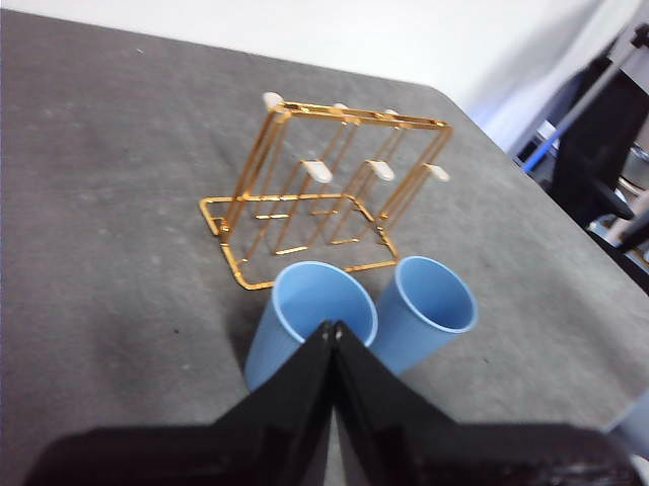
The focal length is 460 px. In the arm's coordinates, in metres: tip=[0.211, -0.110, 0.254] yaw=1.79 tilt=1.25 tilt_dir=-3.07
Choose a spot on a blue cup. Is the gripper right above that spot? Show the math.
Blue cup: at (314, 293)
Spot straight below the gripper: below the picture
Offset right in the picture ≈ 0.056 m
Offset up in the picture ≈ 0.175 m
Picture right, in the arm's axes = (cos(yaw), sin(yaw)) = (cos(1.79), sin(1.79)) = (-0.217, 0.976)
Picture up, in the arm's axes = (-sin(yaw), cos(yaw)) = (-0.976, -0.217)
Move = offset right × picture right + offset up × picture up = 0.056 × (-0.217, 0.976) + 0.175 × (-0.976, -0.217) = (-0.183, 0.017) m
New position = tip + move = (0.211, -0.110) + (-0.183, 0.017) = (0.028, -0.093) m
Length of the move = √((-0.183)² + 0.017²) = 0.184 m
Lined up (within 0.02 m)? 0.184 ≥ 0.02, so no
